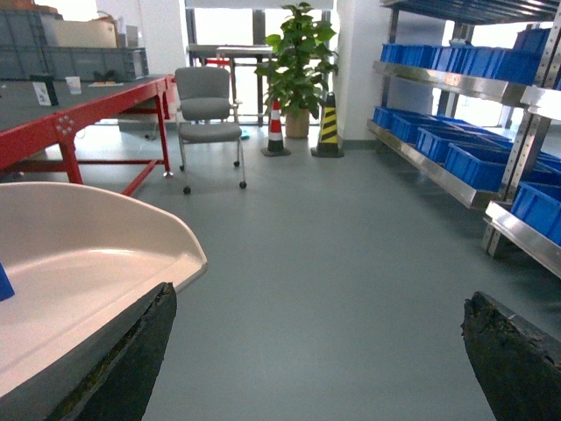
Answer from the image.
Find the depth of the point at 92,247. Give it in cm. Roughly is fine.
28

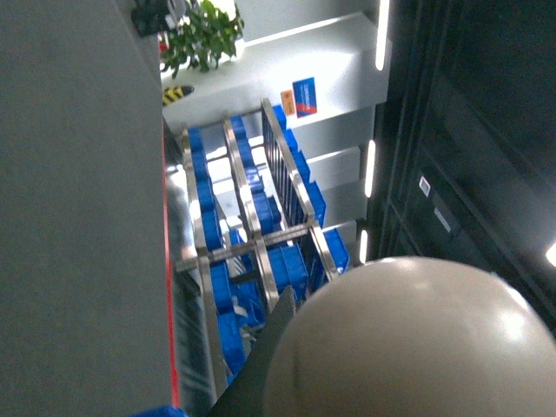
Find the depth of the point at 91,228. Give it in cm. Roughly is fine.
54

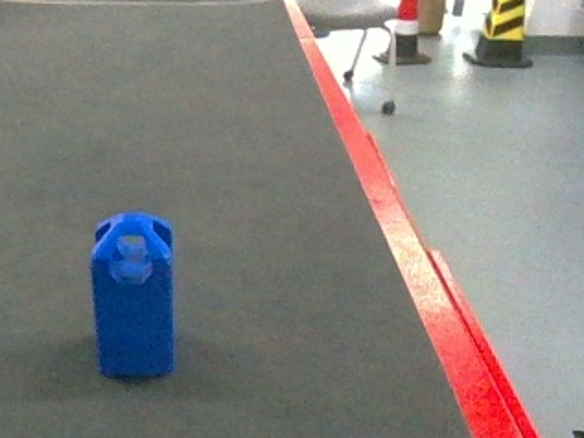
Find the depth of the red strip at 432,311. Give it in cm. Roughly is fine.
54

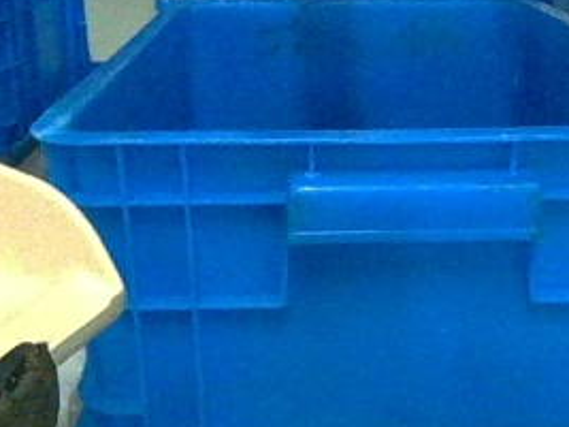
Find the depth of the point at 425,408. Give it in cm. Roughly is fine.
40

